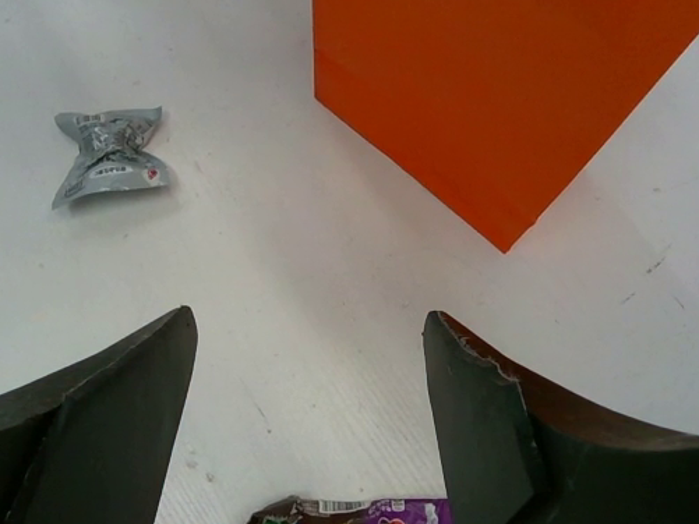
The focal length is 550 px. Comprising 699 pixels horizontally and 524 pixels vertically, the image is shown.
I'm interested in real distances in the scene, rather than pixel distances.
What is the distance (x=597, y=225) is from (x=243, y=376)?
11.79 inches

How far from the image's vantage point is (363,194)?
1.439 ft

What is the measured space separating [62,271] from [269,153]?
18.4 centimetres

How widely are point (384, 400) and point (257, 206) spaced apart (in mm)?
177

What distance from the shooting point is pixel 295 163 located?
1.461 feet

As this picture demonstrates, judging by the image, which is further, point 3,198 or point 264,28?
point 264,28

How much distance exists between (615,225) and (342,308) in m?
0.230

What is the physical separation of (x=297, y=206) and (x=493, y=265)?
0.158 m

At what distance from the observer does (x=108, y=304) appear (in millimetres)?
395

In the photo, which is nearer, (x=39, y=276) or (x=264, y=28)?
(x=39, y=276)

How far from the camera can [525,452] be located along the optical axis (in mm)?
75

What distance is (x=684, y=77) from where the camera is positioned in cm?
49.7

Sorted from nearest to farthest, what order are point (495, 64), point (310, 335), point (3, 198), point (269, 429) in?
point (495, 64) → point (269, 429) → point (310, 335) → point (3, 198)

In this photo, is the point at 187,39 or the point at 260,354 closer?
the point at 260,354

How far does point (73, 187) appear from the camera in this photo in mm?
405

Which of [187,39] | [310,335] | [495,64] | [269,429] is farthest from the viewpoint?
[187,39]

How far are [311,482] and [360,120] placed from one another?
0.274 metres

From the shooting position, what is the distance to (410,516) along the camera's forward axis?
1.101 ft

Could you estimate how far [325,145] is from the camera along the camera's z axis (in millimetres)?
453

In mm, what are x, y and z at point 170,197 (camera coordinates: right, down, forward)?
(-142, -51, 429)

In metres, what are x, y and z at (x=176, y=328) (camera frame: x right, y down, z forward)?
(-0.042, 0.016, 0.130)

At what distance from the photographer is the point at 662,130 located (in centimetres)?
47.6

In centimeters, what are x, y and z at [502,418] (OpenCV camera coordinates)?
(2.4, 2.4, 8.5)
